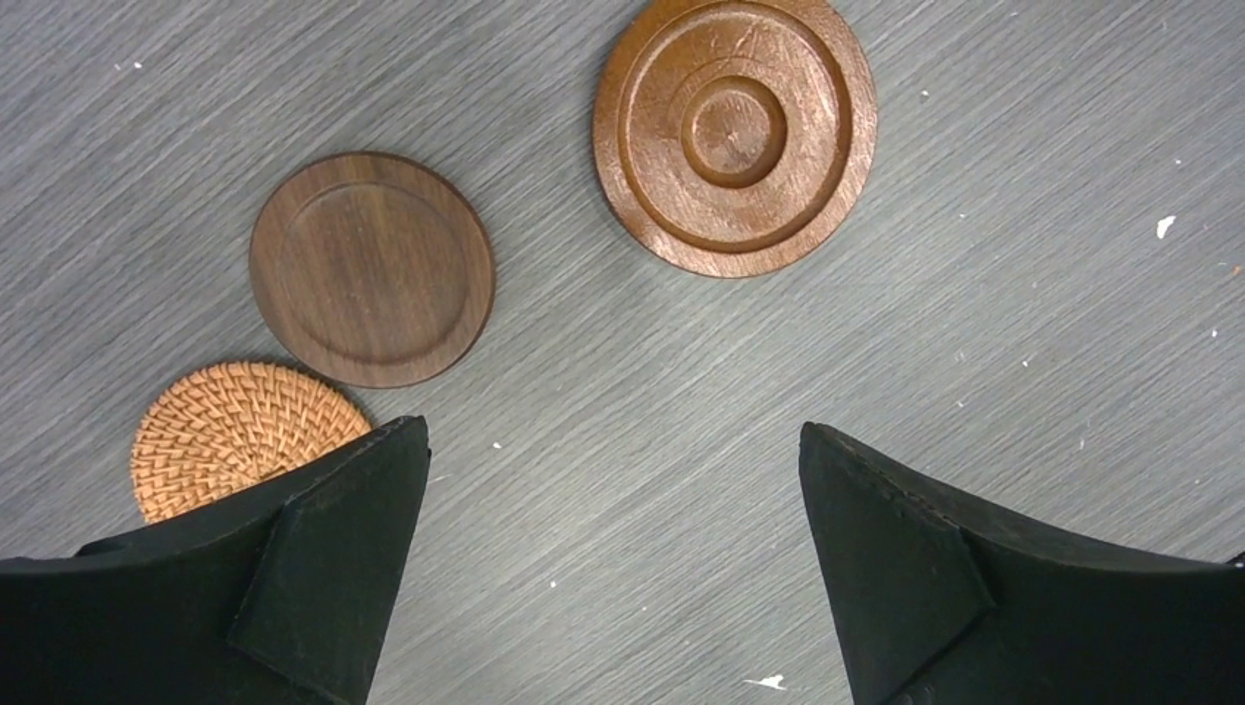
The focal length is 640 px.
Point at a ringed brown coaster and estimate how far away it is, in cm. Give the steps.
Location: (737, 102)
Opposite edges: (593, 138), (874, 138)
Size in pixels = 874 - 593 = 281 px
Physical size ≈ 10.8 cm
Depth = focal length × physical size / size in pixels = 640 × 10.8 / 281 = 24.6 cm
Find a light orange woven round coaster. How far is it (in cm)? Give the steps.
Location: (248, 419)
Opposite edges: (131, 466), (327, 387)
Size in pixels = √((327 - 131)² + (466 - 387)²) = 211 px
Physical size ≈ 8.6 cm
Depth = focal length × physical size / size in pixels = 640 × 8.6 / 211 = 26.1 cm
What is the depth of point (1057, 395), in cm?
29.5
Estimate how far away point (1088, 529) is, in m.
0.318
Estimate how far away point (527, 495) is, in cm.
27.7
